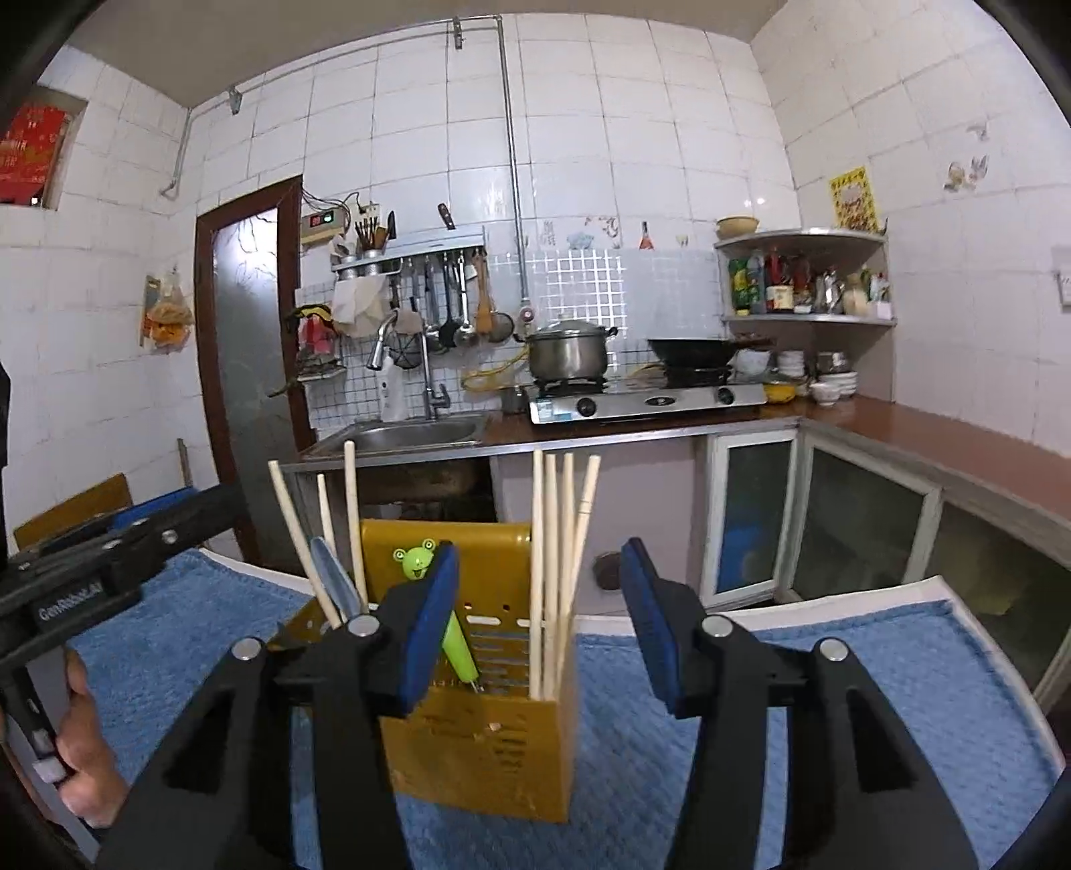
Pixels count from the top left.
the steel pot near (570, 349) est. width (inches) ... 9.0
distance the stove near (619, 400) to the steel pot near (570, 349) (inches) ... 8.3
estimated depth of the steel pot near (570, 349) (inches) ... 45.9
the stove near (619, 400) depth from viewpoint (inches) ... 43.1
